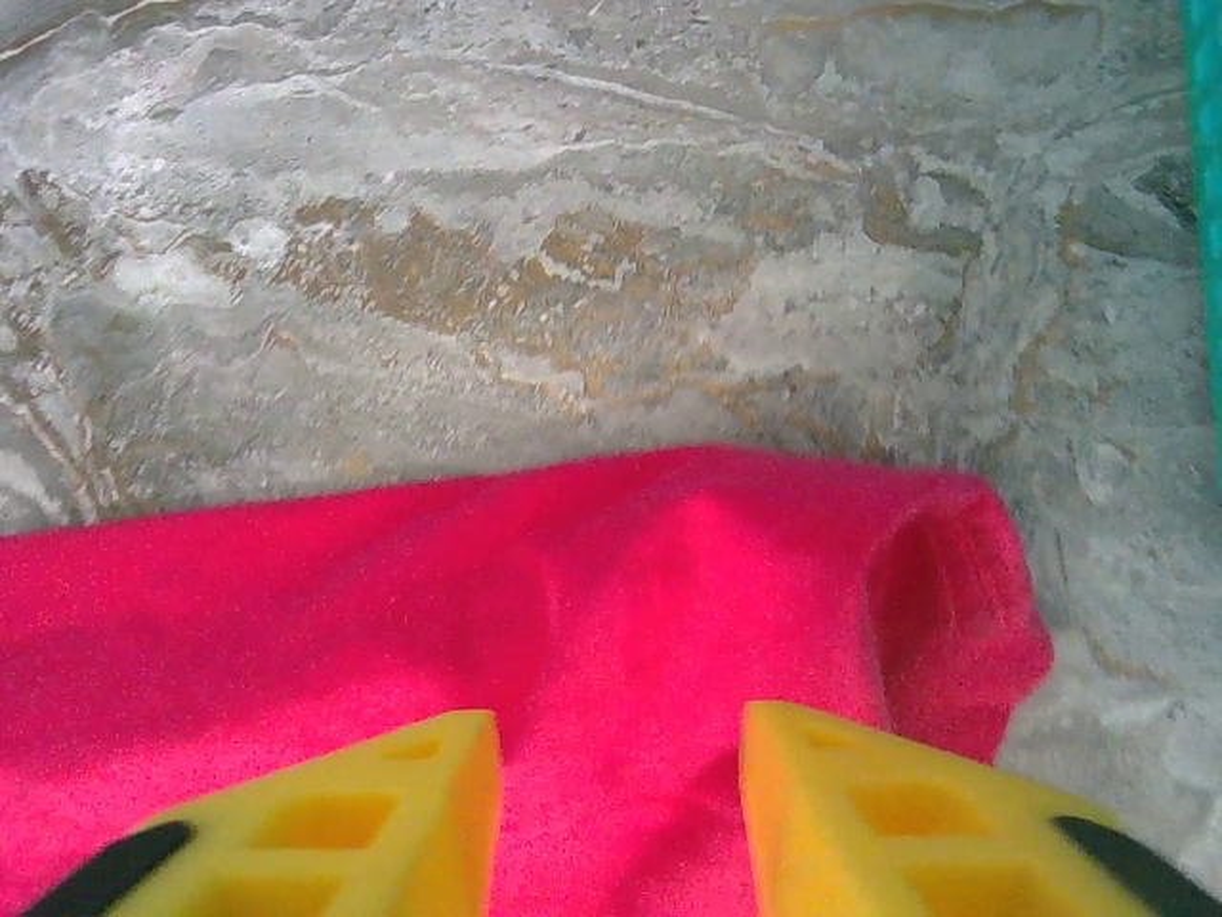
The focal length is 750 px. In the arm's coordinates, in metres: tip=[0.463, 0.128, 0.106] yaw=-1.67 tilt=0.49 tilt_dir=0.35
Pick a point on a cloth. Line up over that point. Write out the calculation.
Cloth: pixel (617, 600)
Spot straight below the gripper: (669, 659)
Gap right in the image ~ -0.010 m
Gap up in the image ~ 0.009 m
Image right, in the arm's axes = (cos(yaw), sin(yaw)) = (cos(-1.67), sin(-1.67)) = (-0.099, -0.995)
Image up, in the arm's axes = (-sin(yaw), cos(yaw)) = (0.995, -0.099)
Move = gap right * image right + gap up * image up = -0.010 * (-0.099, -0.995) + 0.009 * (0.995, -0.099) = (0.010, 0.009) m
Target = tip + move = (0.463, 0.128) + (0.010, 0.009) = (0.473, 0.137) m
Length of the move = sqrt(0.010**2 + 0.009**2) = 0.013 m
Lined up already (within 0.02 m)? 0.013 < 0.02, so yes
